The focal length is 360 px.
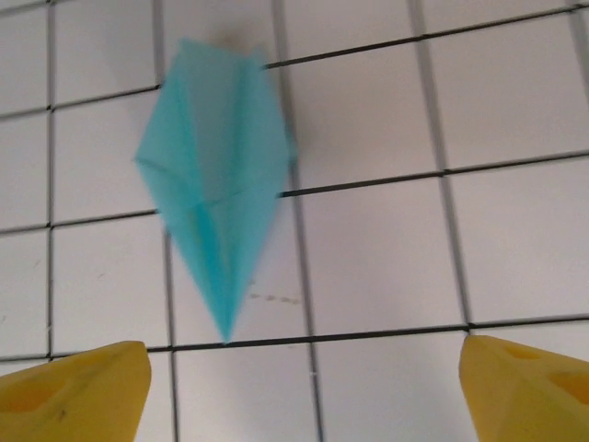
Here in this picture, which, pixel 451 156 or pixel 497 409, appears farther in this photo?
pixel 451 156

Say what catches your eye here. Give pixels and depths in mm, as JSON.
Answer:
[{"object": "paper plane", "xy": [216, 207], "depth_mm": 243}]

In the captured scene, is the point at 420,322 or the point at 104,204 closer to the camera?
the point at 420,322

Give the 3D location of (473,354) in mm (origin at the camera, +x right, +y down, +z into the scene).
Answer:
(43, 31, 87)

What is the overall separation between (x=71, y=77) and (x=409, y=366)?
1.130ft

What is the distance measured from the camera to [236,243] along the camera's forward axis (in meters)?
0.247

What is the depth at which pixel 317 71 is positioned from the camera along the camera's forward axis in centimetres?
26.6

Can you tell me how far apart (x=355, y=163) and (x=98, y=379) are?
0.210 m

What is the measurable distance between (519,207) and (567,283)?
0.175 feet

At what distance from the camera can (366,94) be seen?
0.845ft

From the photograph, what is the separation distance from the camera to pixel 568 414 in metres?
0.058

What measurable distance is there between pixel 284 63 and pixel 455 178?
5.87 inches

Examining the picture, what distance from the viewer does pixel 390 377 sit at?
230 mm

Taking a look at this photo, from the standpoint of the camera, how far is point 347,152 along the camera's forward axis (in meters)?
0.254

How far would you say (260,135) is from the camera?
0.256 m

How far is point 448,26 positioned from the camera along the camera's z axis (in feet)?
0.834

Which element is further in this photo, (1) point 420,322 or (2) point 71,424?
(1) point 420,322

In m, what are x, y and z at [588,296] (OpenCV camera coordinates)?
(0.178, 0.044, 0.218)
